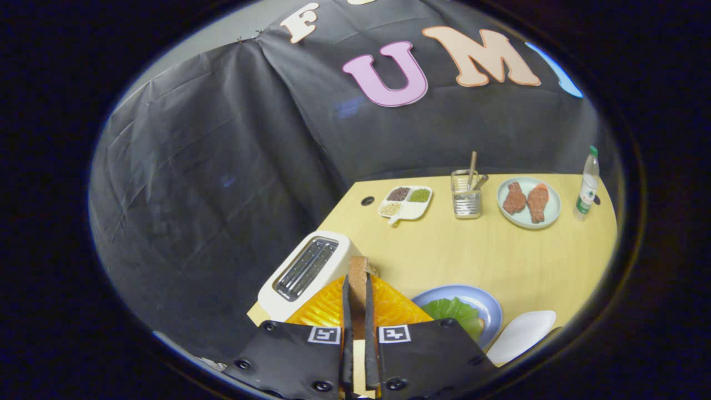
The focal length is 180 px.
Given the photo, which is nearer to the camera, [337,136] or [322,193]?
[337,136]

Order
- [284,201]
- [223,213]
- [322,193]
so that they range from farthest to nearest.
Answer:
1. [322,193]
2. [284,201]
3. [223,213]

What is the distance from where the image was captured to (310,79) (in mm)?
613

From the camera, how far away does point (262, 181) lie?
695mm

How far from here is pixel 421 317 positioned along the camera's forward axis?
0.255 feet

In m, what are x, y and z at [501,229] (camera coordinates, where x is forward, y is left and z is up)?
(0.348, -0.350, -0.065)

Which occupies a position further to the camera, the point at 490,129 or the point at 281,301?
the point at 490,129

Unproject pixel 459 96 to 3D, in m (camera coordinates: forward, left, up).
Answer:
(0.440, -0.336, 0.429)

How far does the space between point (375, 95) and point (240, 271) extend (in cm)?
100.5

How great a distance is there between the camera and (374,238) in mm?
515

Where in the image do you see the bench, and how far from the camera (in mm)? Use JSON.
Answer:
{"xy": [500, 250], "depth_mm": 313}

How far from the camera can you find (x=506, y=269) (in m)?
0.270

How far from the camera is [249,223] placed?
0.660 m

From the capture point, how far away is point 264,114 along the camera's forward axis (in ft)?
2.182

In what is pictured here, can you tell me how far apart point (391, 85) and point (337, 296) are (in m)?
0.735

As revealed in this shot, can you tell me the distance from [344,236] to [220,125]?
762mm

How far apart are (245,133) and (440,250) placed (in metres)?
0.869

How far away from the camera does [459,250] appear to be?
0.369 m
